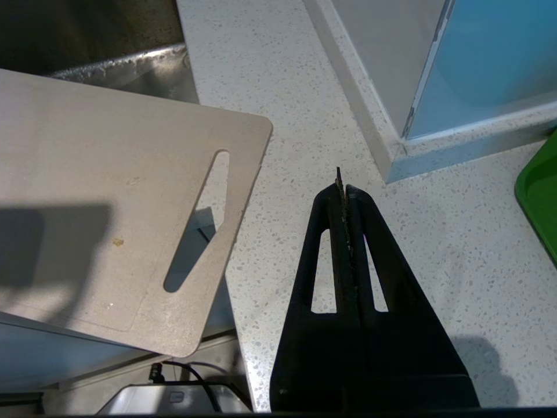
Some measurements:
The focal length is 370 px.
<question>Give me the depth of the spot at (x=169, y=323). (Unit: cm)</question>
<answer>32.3 cm</answer>
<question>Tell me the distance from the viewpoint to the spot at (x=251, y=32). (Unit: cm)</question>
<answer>46.7 cm</answer>
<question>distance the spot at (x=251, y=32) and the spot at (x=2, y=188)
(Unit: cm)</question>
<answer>32.3 cm</answer>
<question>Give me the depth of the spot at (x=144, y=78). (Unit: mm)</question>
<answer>735 mm</answer>
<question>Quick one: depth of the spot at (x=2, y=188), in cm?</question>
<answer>39.0 cm</answer>
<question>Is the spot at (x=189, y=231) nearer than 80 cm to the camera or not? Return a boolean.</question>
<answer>True</answer>
